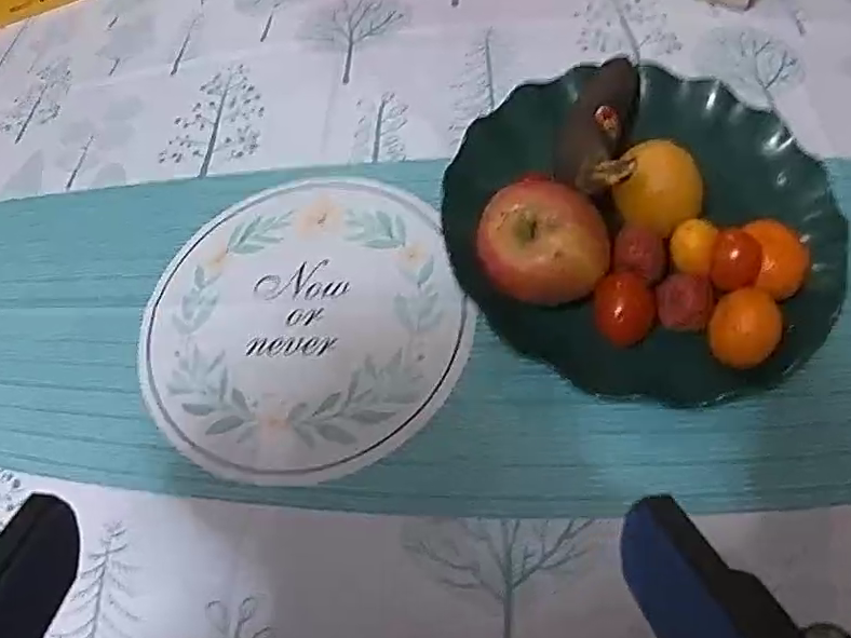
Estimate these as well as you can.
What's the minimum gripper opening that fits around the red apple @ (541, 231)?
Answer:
Side to side, the width of the red apple @ (541, 231) is about 2.6 inches.
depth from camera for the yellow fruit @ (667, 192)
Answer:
The camera is separated from the yellow fruit @ (667, 192) by 12.3 inches.
